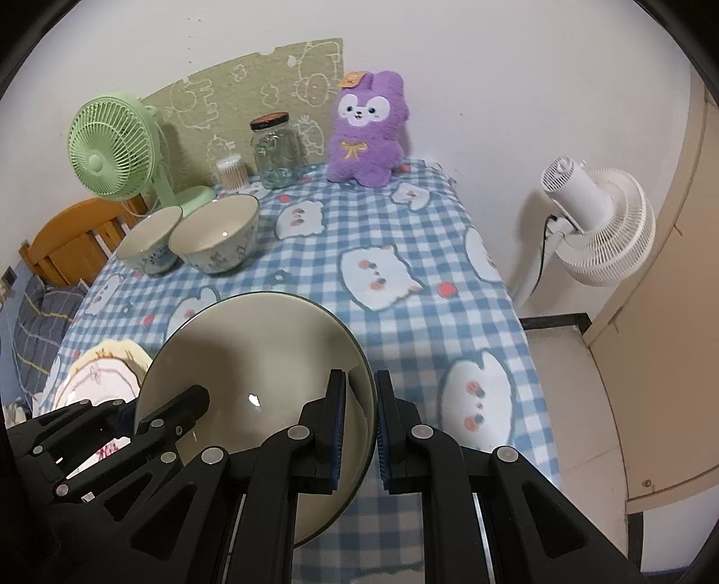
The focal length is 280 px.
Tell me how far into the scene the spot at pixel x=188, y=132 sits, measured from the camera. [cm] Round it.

Close to 43 cm.

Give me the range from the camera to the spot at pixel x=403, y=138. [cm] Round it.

The camera is 48 cm from the spot at pixel x=403, y=138.

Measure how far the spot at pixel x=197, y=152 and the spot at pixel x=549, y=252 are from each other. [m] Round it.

~0.82 m

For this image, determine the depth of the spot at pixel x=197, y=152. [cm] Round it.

47 cm, roughly.

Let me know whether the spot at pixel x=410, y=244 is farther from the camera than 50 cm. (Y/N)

N

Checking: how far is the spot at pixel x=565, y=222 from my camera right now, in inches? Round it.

17 in, roughly.

